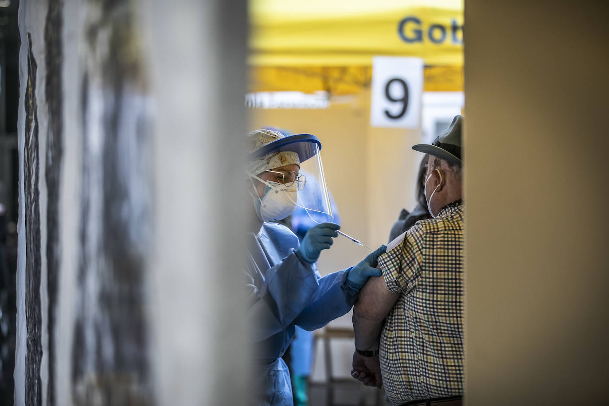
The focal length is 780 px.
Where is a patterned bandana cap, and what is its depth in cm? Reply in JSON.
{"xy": [270, 158], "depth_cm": 211.6}
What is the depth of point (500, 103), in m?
1.576
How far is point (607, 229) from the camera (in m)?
1.594
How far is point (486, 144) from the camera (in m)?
1.576
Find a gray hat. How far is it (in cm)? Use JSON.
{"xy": [446, 143], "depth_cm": 211.5}
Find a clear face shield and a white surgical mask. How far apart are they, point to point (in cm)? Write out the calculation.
Clear face shield: at (298, 181), depth ≈ 217.4 cm
White surgical mask: at (432, 192), depth ≈ 211.2 cm
Difference in the image plane ≈ 36.5 cm
Depth difference = 217.4 − 211.2 = 6.2 cm
Total distance = √(difference in the image plane² + depth difference²) = √(36.5² + 6.2²) = 37.0 cm
